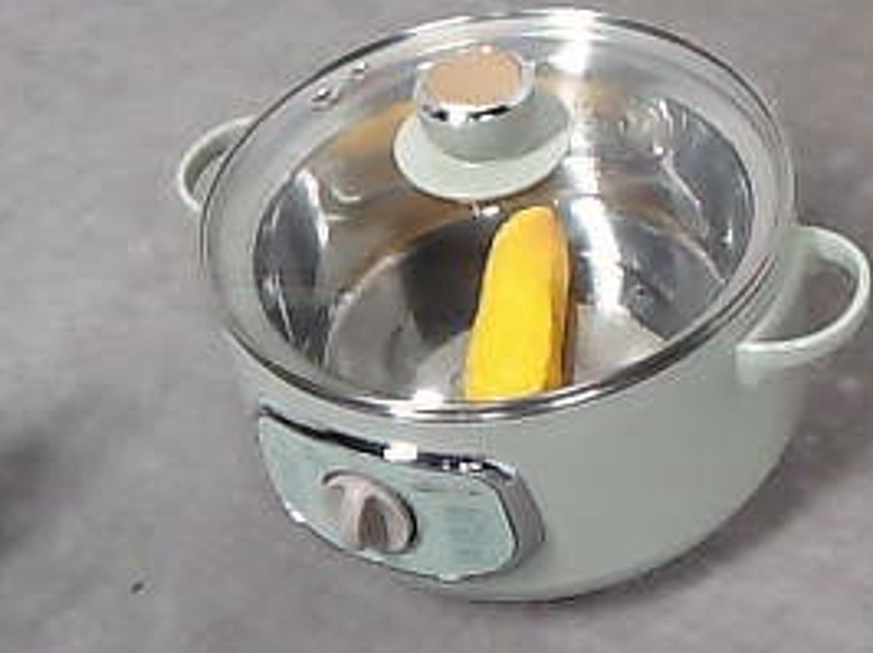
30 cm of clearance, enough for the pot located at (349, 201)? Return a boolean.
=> True
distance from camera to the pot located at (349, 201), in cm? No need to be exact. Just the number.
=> 65
